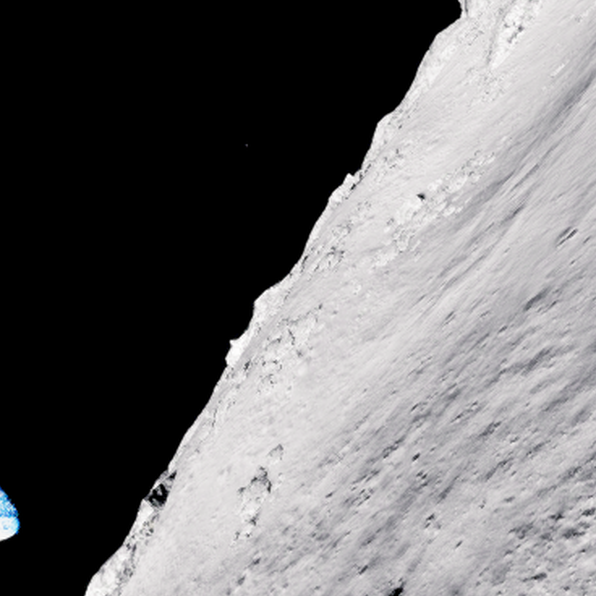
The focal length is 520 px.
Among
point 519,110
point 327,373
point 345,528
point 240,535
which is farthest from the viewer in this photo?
point 519,110

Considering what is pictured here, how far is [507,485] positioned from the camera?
10.8 m

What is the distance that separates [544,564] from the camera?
853cm

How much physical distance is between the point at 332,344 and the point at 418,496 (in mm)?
19845

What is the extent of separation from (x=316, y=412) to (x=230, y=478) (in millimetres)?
9263

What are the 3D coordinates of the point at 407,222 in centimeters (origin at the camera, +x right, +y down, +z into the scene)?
(817, -561, 3703)

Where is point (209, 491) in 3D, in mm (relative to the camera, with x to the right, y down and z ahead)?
(-5834, 13178, 37683)

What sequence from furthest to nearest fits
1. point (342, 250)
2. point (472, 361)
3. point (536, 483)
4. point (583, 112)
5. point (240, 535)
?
point (342, 250) > point (240, 535) > point (583, 112) > point (472, 361) > point (536, 483)

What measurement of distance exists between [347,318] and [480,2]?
46.4 meters

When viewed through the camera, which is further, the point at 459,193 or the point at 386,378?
the point at 459,193

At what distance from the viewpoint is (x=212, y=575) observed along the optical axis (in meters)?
28.5

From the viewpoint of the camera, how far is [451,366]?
706 inches

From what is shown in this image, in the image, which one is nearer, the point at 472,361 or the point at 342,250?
the point at 472,361

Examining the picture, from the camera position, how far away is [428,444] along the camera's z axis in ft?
51.4

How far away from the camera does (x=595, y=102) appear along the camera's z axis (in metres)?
21.7

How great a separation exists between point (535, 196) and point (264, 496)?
2027cm

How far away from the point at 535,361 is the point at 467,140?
30.4 metres

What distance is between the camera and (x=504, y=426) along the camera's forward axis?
1240 centimetres

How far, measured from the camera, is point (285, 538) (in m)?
23.3

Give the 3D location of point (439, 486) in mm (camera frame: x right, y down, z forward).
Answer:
(3695, 4756, 13416)

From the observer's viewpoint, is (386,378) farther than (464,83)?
No

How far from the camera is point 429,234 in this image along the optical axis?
32.4m

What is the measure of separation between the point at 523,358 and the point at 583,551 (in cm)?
622
